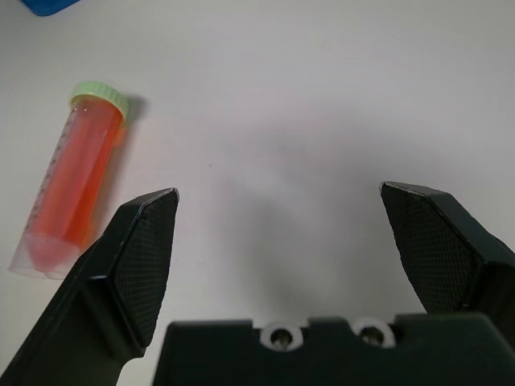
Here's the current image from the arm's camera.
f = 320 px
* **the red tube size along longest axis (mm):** 115
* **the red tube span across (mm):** 29
